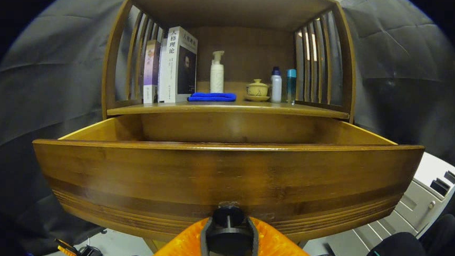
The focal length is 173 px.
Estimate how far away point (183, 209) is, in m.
0.15
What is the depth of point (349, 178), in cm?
14.5
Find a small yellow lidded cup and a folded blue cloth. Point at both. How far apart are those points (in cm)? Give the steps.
Small yellow lidded cup: at (257, 89), depth ≈ 50.0 cm
Folded blue cloth: at (212, 97), depth ≈ 48.0 cm
Gap across the image ≈ 14.0 cm
Depth gap = 50.0 - 48.0 = 2.0 cm
Distance = sqrt(gap across the image^2 + depth gap^2) = sqrt(14.0^2 + 2.0^2) = 14.1 cm
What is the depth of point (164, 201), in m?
0.15
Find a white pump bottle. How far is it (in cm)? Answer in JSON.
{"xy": [217, 72], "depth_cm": 49.6}
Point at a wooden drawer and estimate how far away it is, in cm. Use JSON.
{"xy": [227, 179], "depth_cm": 14.2}
